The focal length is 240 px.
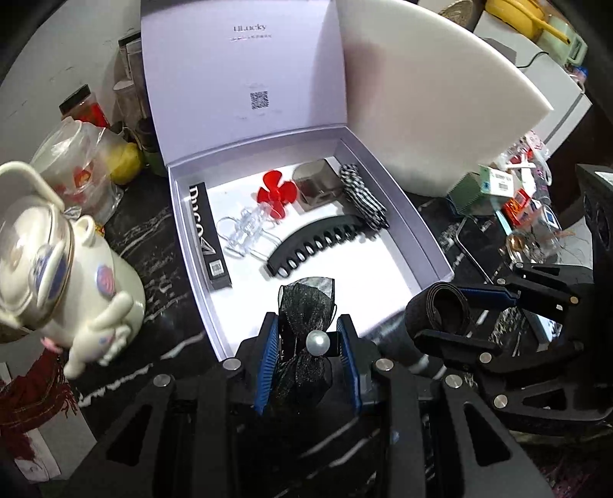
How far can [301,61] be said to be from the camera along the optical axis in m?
0.192

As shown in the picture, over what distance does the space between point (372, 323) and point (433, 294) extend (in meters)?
0.105

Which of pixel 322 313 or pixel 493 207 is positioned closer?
pixel 322 313

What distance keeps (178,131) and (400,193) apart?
24.3 cm

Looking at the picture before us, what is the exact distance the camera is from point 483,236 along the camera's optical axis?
0.303m

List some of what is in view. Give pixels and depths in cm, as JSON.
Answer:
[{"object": "open lilac box", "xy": [422, 230], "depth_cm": 22.5}, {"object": "pearl", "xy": [318, 343], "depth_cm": 9.5}]

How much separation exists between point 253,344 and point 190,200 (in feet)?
0.649

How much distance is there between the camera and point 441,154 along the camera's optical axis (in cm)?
25.0

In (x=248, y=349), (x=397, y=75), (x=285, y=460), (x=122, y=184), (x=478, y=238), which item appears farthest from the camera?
(x=478, y=238)

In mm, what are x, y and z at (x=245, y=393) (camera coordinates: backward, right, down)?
(-68, -20, 45)

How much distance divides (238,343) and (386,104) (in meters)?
0.305

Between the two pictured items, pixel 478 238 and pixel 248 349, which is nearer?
pixel 248 349

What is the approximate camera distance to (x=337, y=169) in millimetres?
305

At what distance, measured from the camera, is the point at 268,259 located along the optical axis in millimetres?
218

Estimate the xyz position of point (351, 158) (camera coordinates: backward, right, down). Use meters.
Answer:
(-0.282, 0.060, -0.131)

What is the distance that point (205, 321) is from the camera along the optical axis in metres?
0.151

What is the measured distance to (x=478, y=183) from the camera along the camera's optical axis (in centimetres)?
25.1

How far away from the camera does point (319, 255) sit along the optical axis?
9.75 inches
